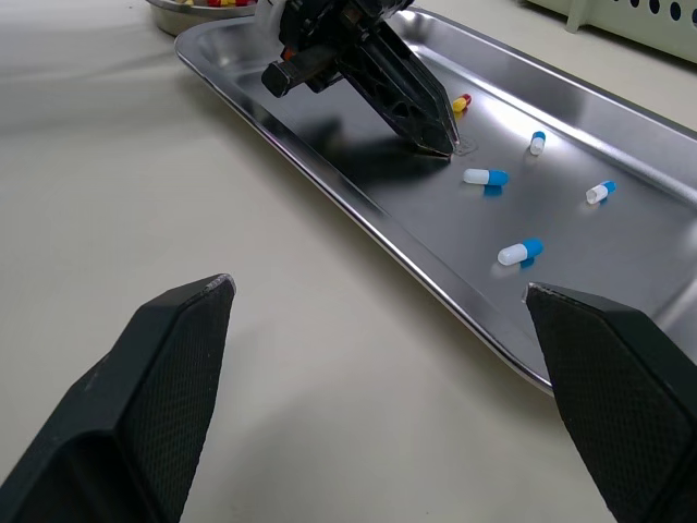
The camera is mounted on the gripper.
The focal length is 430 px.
Input: what is distance of the point at (291, 80) to the camera
1. 20 cm 2. 42 cm
Output: 1.
Input: Checking: how far is the point at (291, 80) from the point at (164, 493)?
1. 25 cm 2. 18 cm
Output: 2.
Input: At what distance from the camera does the point at (331, 429) appear?
1. 12 cm 2. 49 cm 3. 24 cm
Output: 1.
